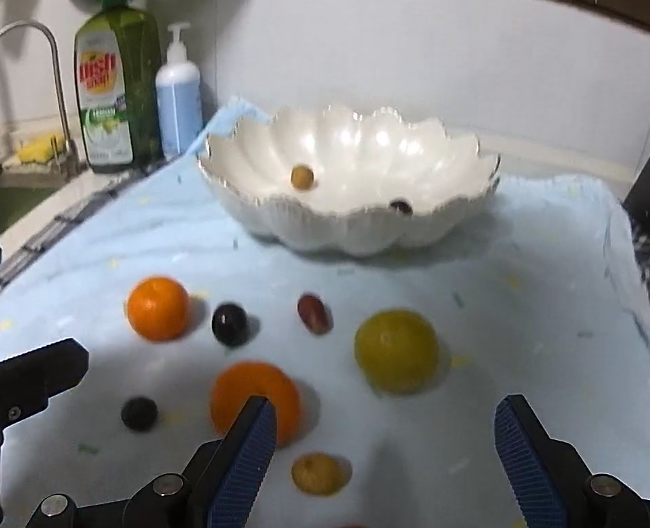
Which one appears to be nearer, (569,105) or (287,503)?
(287,503)

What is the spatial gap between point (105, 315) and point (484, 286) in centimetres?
29.7

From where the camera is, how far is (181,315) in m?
0.265

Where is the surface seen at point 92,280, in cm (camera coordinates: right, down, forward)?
(-19.9, 1.1, 31.9)

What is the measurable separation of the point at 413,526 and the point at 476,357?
12.4cm

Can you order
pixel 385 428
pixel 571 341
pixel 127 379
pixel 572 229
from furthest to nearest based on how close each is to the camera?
pixel 572 229
pixel 571 341
pixel 127 379
pixel 385 428

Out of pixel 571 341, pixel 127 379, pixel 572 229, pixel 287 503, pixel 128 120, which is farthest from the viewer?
pixel 128 120

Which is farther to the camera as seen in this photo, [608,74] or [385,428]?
[608,74]

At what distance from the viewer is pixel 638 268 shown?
0.343 m

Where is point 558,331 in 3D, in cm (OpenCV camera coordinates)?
(17.0, 4.9, 27.1)

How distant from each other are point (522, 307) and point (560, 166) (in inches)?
11.19

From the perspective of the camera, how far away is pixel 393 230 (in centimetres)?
29.5

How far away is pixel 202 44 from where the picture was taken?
510 mm

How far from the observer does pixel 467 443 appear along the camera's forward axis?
203 mm

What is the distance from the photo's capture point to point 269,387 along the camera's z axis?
19.9 centimetres

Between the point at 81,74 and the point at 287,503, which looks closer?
the point at 287,503

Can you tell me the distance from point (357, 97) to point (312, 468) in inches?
17.94

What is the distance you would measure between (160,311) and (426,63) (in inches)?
16.22

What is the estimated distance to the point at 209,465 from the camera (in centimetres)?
8.5

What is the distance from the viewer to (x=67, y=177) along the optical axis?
55.1 centimetres

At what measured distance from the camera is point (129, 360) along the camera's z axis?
0.253 m

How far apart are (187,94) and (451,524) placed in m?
0.530

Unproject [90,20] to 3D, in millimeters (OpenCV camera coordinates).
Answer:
(-314, -312, 414)
